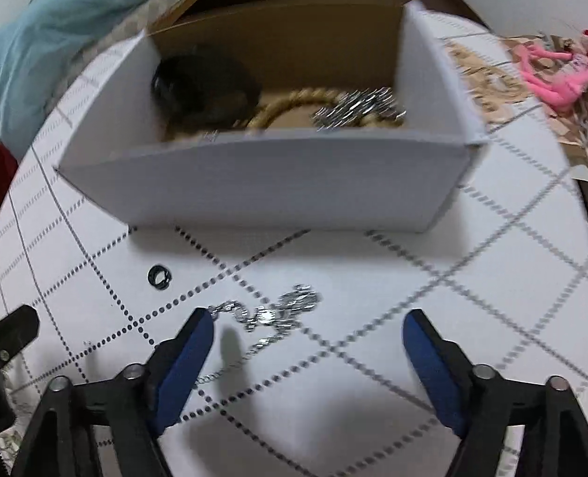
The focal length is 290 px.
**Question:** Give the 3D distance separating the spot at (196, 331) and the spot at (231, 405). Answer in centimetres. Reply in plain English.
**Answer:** The spot at (231, 405) lies at a distance from the spot at (196, 331) of about 5.1 cm.

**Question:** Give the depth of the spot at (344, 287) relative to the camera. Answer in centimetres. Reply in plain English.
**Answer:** The distance between the lens and the spot at (344, 287) is 13.5 cm.

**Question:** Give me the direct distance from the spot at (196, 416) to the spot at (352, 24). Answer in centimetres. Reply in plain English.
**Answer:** As the crow flies, the spot at (196, 416) to the spot at (352, 24) is 23.6 cm.

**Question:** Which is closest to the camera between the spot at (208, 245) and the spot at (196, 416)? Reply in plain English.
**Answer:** Looking at the spot at (208, 245) and the spot at (196, 416), the camera sits closer to the spot at (196, 416).

